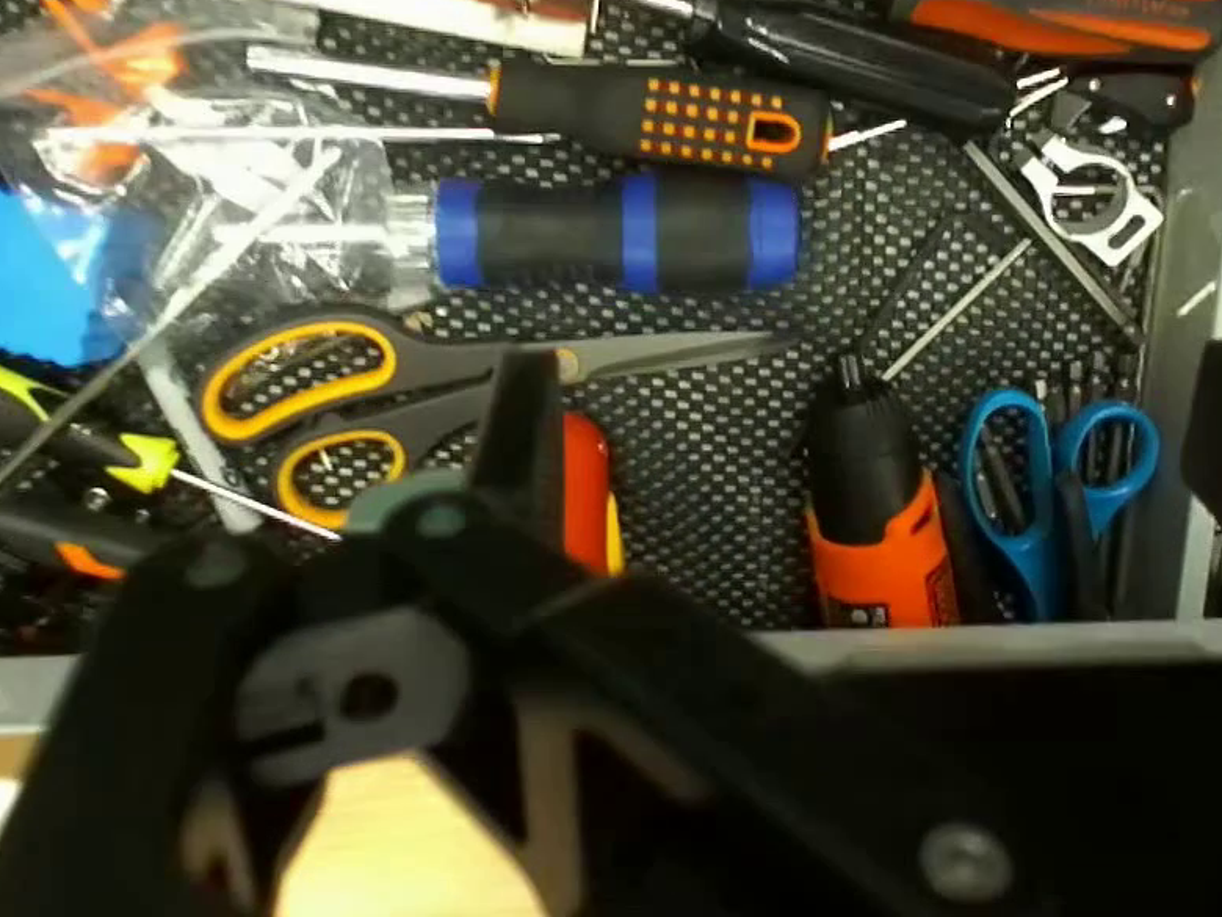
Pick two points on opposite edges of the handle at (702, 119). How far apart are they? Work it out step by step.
True size ≈ 12.5 cm
Edge pixels: (493, 86), (827, 139)
Size in pixels = √((827 − 493)² + (139 − 86)²) = 338 px
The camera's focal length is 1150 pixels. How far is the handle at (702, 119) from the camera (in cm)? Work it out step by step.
Distance from the camera = focal length × true size / size in pixels = 1150 × 12.5 / 338 = 42.5 cm
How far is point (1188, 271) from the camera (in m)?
0.473
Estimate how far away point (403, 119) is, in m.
0.435
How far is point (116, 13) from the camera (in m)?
0.402
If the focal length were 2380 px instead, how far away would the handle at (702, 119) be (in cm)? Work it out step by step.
Distance from the camera = focal length × true size / size in pixels = 2380 × 12.5 / 338 = 88.0 cm
